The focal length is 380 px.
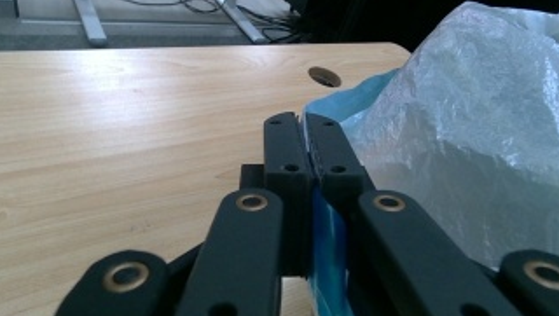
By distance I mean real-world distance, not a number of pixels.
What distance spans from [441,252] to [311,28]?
2.02 meters

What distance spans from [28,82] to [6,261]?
0.612ft

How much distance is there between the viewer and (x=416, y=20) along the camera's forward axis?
61.54 inches

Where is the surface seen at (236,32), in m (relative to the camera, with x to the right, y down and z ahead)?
(-0.218, -0.638, 1.916)

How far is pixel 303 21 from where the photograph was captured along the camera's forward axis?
2021mm

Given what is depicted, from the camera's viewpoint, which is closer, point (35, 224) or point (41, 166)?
point (35, 224)

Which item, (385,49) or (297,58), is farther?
(385,49)

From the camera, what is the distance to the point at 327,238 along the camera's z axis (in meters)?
0.09

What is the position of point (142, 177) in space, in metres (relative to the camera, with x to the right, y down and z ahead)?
(-0.111, 0.015, 0.305)

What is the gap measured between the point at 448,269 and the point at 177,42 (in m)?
1.77

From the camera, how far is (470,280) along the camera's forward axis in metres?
0.06

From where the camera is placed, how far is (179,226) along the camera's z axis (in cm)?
28.3

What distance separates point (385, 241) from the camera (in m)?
0.06

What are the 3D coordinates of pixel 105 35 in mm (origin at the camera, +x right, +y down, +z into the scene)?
(-715, -503, 1543)

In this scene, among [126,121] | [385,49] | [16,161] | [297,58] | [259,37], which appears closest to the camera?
[16,161]

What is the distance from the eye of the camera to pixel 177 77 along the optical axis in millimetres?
418

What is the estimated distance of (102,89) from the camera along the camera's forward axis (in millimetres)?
366

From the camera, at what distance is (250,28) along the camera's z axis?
1.93 meters

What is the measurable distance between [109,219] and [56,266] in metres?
0.05

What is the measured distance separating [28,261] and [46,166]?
0.08 m

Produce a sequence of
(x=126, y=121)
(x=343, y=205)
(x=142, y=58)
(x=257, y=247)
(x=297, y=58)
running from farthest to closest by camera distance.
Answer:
(x=297, y=58), (x=142, y=58), (x=126, y=121), (x=343, y=205), (x=257, y=247)

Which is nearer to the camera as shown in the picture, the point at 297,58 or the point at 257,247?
the point at 257,247

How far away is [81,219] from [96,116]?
11.4 cm
